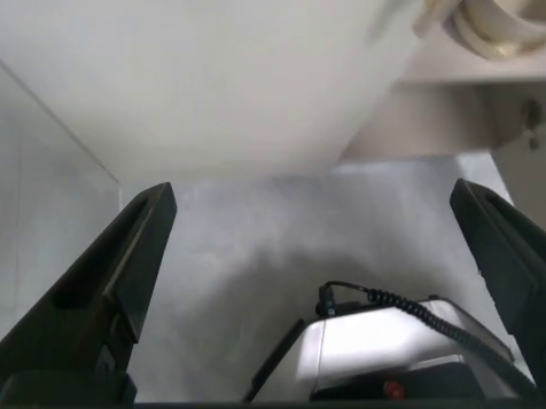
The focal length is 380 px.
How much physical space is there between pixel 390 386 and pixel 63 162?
57.8cm

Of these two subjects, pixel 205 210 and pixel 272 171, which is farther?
pixel 205 210

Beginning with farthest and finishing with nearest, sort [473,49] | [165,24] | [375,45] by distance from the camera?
[473,49] → [375,45] → [165,24]

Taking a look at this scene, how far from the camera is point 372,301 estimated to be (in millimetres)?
579

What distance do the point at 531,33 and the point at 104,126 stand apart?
537 mm

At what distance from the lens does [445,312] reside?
58.0 centimetres

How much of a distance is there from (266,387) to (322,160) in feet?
1.281

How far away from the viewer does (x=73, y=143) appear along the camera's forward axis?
0.492 metres

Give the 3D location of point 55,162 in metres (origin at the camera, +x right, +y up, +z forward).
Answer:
(-0.298, 0.058, 0.518)

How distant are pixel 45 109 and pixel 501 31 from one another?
0.547 metres

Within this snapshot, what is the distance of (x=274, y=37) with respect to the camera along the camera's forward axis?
0.326 m

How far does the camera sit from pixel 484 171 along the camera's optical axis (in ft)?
3.090

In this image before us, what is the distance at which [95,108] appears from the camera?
40.6 cm

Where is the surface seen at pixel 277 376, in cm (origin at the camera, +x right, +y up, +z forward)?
(0.6, -25.5, 54.2)

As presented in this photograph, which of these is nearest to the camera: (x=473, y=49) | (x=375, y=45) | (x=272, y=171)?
(x=375, y=45)

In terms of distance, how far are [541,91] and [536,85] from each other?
2.1cm

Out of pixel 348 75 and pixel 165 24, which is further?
pixel 348 75

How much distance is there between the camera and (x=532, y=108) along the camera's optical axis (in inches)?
27.52

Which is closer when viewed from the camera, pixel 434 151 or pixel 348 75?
pixel 348 75

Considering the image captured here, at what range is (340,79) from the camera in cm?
40.8

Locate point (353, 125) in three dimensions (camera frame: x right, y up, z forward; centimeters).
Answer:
(11.9, 11.5, 54.0)

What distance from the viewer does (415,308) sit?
56.3 cm

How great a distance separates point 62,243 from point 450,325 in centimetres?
60.0
